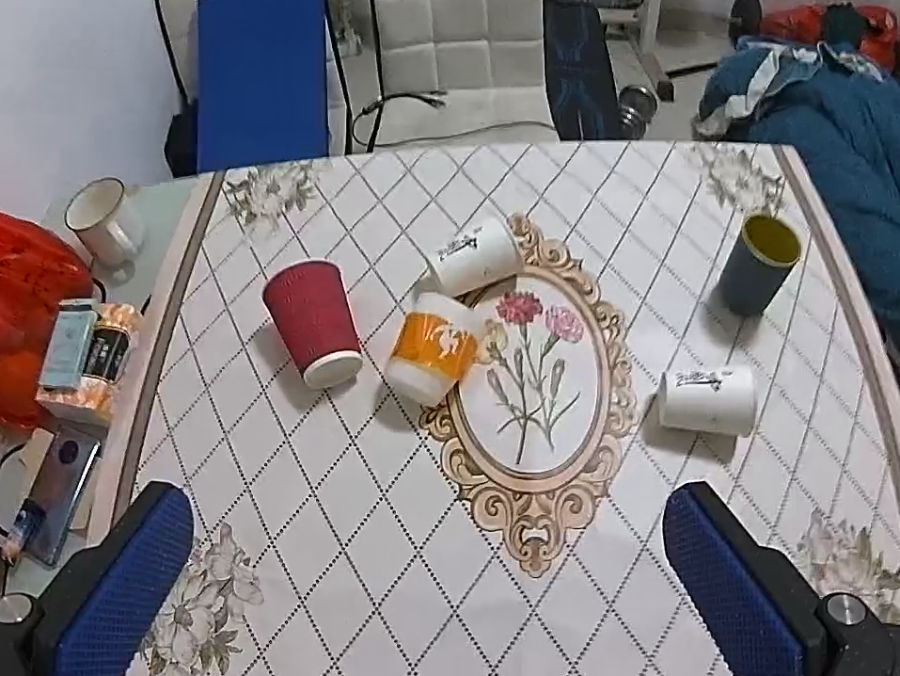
If the arms must not cross, with one working from the image's left and the other from its right, which object goes to the left arm, the white cup located at 103,218 or the red cup located at 307,299? Answer: the white cup
Suppose the dark cup located at 767,249 is to be moved into the red cup located at 307,299's column of the photo. Is the needed shift toward the left? Answer: yes
If the photo were rotated 90 degrees clockwise, would the dark cup located at 767,249 appear below or above the white cup located at 103,218? Answer: below
